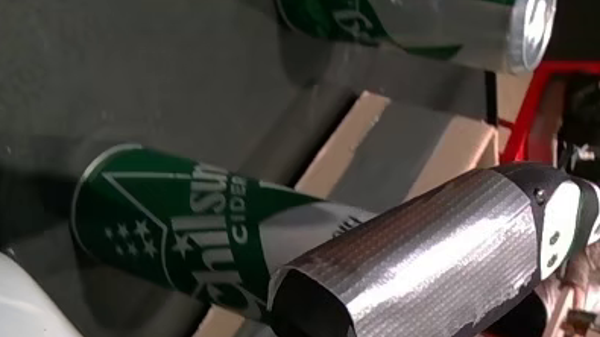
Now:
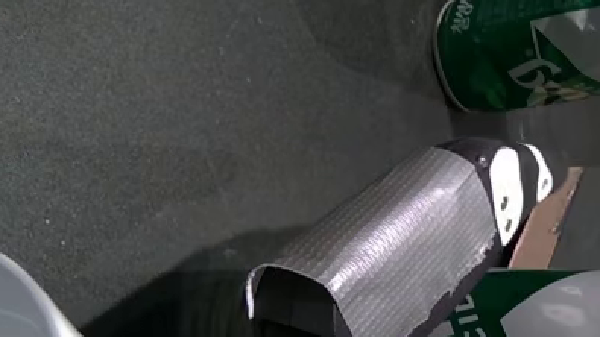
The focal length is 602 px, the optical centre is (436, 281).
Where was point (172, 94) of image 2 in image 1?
out of view
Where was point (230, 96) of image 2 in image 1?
out of view
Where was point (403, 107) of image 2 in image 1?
[235, 18]
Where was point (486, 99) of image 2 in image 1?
[315, 28]
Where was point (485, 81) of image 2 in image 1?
[312, 13]
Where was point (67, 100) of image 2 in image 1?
out of view
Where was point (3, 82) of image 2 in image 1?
out of view
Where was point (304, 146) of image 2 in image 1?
[136, 40]
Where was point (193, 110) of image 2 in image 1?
out of view
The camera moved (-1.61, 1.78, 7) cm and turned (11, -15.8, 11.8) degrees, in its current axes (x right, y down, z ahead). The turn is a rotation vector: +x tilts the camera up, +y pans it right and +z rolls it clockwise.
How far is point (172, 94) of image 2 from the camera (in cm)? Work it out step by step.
In image 1: out of view, so can't triangulate
Estimated depth ≈ 16.1 cm
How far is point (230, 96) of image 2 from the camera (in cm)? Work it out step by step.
In image 1: out of view, so can't triangulate
Estimated depth ≈ 17.6 cm
